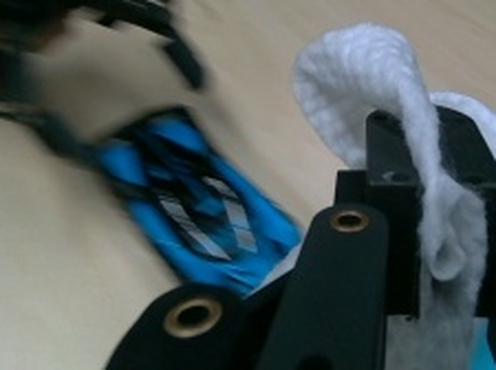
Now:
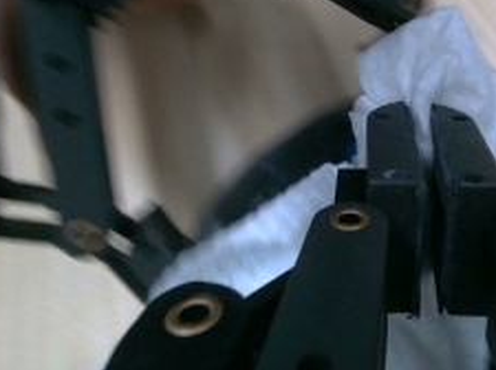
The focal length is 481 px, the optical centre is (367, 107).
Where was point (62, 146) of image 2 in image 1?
moved
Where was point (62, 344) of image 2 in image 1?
[3, 244]
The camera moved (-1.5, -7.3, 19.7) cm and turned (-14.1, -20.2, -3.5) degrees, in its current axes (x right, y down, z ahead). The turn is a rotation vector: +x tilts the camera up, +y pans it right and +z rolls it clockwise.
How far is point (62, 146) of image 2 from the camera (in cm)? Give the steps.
Match in image 1: it moved, so can't triangulate
Depth by eye: about 9.1 cm
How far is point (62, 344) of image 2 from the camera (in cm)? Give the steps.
Match in image 1: (3, 244)
Lens distortion: small
With the camera's turn undone = (3, 244) rotated by (14.1, 20.2, 3.5) degrees = (225, 96)
Shift in y = 96 - 344 = -248 px
Pixels from centre = 96 - 107 = -11 px
Depth = (focal length * move down - pixels from centre * move ahead) / shift = (481 * (-7.3) - (-11) * 19.7) / (-248) = (-3511.3 - (-216.7)) / (-248) = -3294.6 / (-248) = 13.3 cm
